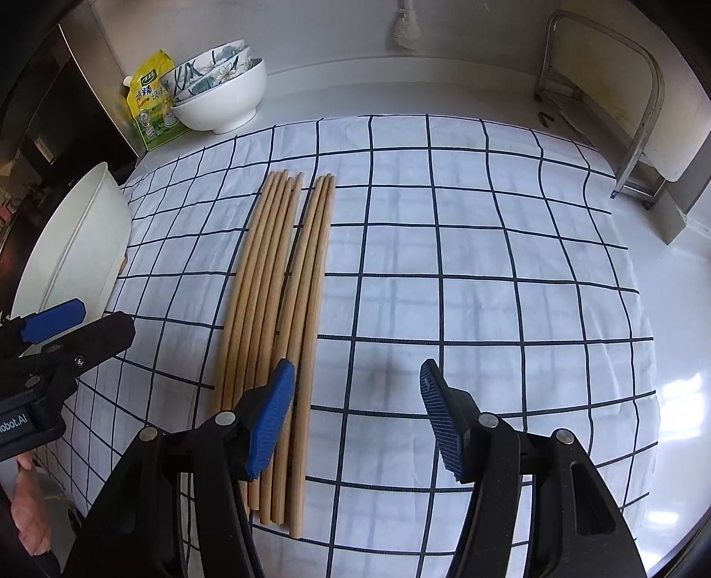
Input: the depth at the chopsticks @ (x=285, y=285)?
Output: about 0.166m
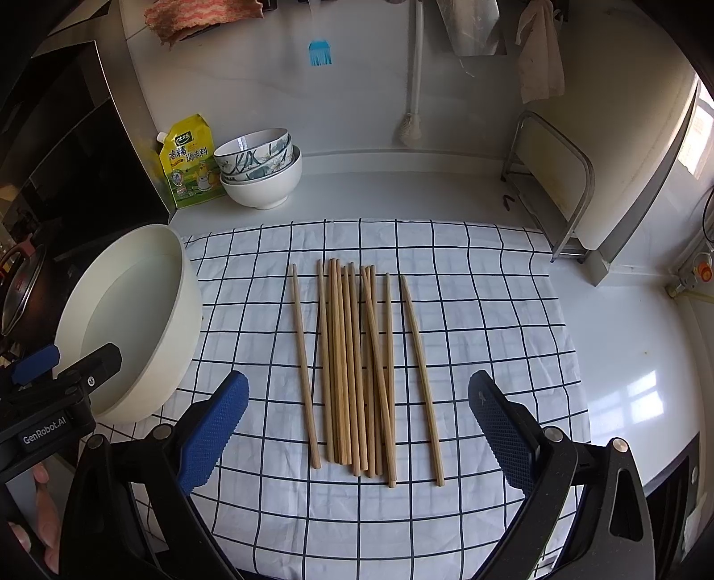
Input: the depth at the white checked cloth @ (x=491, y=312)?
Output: about 0.299m
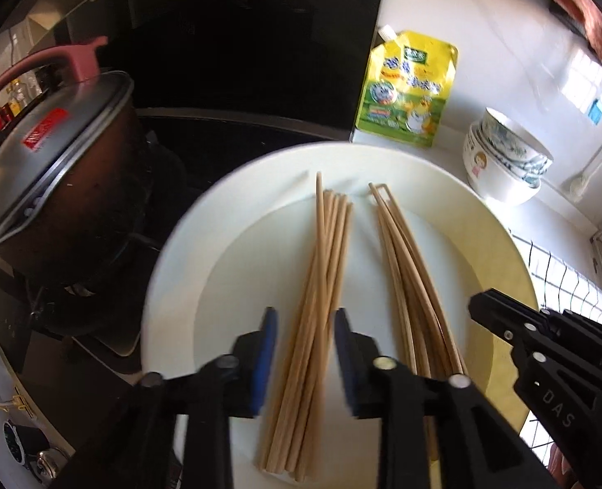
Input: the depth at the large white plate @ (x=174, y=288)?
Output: about 0.147m
